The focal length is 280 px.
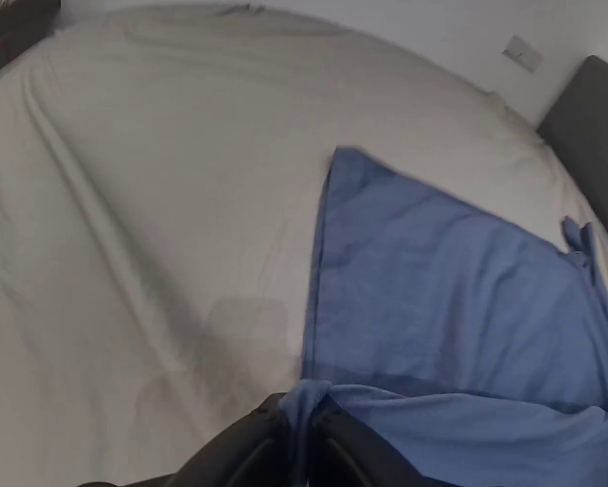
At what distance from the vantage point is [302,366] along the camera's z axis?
0.17 m

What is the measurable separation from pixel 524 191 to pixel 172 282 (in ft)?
1.91

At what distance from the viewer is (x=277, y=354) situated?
0.17m

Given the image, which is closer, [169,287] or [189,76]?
[169,287]

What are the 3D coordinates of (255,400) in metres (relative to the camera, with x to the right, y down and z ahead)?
(-0.029, 0.092, 0.145)

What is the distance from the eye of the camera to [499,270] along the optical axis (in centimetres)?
26.9

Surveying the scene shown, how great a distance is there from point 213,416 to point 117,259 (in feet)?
0.42

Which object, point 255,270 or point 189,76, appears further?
point 189,76

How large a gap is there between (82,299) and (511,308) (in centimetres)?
38.9

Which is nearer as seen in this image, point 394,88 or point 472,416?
point 472,416

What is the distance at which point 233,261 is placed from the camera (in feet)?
0.65

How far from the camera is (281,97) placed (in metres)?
0.36

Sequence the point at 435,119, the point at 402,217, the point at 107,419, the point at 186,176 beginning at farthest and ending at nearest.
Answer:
the point at 435,119 > the point at 402,217 > the point at 186,176 > the point at 107,419

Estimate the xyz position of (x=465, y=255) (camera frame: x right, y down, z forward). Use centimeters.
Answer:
(17.2, 0.9, 26.6)

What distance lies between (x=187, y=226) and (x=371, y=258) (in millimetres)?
152

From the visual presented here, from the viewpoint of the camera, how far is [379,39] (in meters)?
0.82

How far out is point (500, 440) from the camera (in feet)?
0.50

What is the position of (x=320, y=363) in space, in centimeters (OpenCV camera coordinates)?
(1.1, 7.7, 16.9)

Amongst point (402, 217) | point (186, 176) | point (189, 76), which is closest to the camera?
point (186, 176)

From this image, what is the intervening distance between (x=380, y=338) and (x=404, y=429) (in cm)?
6.9

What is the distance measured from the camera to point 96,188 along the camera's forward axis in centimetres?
20.4

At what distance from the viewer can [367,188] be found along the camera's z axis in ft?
0.92

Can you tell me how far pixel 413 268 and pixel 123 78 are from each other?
1.593 feet
